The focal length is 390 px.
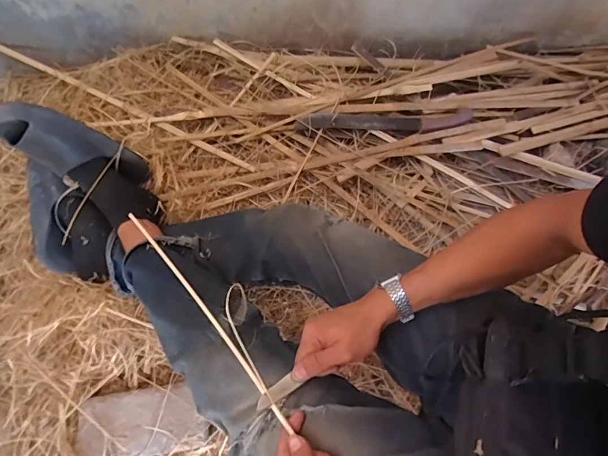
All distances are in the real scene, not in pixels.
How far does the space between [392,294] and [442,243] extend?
40.6 cm

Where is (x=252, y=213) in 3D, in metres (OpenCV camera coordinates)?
(-0.090, -0.028, 0.708)

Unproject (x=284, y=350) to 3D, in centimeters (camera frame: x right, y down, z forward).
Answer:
(-2.2, 15.5, 51.2)

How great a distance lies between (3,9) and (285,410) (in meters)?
1.09

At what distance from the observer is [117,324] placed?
0.76 metres

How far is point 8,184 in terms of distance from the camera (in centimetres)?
94.1

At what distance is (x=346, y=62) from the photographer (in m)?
0.99

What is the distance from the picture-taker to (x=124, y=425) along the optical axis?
721mm

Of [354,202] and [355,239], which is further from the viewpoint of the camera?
[354,202]

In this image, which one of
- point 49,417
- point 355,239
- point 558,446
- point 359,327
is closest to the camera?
point 558,446

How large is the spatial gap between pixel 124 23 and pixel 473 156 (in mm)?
909

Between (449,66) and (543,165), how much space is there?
0.33m

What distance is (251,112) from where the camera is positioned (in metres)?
0.89

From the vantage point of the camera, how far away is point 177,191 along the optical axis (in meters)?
0.87

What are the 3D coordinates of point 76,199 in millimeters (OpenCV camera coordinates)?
(-445, -59, 808)

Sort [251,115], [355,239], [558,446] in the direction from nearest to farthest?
1. [558,446]
2. [355,239]
3. [251,115]

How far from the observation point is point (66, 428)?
0.74m

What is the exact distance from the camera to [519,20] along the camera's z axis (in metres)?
0.92

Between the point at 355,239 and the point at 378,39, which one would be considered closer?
the point at 355,239

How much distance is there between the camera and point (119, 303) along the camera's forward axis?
0.79 meters

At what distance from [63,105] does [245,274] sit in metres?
0.67

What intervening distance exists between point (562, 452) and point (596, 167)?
83.7 centimetres

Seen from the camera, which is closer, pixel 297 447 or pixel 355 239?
pixel 297 447
